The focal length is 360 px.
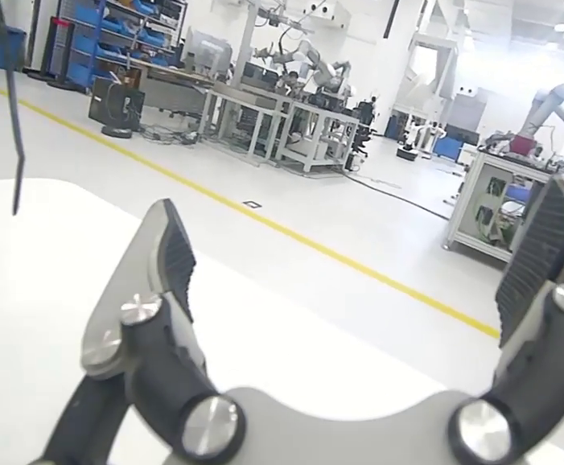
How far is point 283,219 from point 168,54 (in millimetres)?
3030

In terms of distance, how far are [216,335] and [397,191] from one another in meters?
4.465

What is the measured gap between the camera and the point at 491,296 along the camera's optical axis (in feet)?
7.714

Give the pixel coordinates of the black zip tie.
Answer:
(18, 141)

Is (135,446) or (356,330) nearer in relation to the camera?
(135,446)

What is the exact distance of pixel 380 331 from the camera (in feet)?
5.702

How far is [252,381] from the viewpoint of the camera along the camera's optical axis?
0.405 m

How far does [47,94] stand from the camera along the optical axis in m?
4.300

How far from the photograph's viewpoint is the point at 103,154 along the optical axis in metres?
3.037

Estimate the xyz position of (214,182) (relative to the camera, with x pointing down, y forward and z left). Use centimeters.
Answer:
(-44.4, 310.3, 52.9)

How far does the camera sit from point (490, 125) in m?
5.328

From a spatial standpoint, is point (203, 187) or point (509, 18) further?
point (509, 18)

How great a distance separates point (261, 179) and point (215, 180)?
0.556m

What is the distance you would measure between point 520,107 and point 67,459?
22.288 feet

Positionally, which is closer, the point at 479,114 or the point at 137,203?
the point at 137,203

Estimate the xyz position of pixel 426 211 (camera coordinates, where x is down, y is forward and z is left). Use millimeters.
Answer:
(-252, 4077, -1739)

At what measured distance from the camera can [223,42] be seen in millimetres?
4286

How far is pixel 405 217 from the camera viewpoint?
142.04 inches
